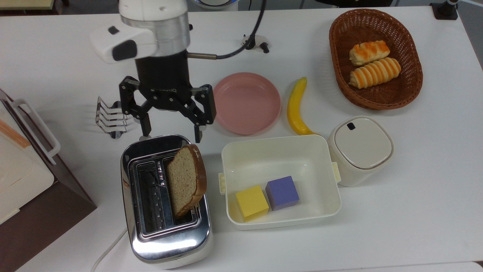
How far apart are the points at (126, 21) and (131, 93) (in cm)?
13.3
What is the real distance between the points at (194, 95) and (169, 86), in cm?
4.7
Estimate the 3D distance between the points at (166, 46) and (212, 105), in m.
0.130
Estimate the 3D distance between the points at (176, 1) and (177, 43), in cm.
5.2
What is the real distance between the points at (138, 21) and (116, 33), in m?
0.032
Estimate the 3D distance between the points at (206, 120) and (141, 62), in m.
0.132
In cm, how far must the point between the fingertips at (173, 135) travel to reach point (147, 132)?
4.4
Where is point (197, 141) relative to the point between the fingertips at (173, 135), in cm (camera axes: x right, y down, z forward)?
4.4, 1.0, -1.6
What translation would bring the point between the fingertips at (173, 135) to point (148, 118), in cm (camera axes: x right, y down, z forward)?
-4.2, -3.0, -0.5
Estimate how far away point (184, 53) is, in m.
0.482
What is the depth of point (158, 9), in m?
0.405
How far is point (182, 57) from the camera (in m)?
0.471
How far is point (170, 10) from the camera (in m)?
0.412
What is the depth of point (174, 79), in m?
0.475
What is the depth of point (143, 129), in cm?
56.9
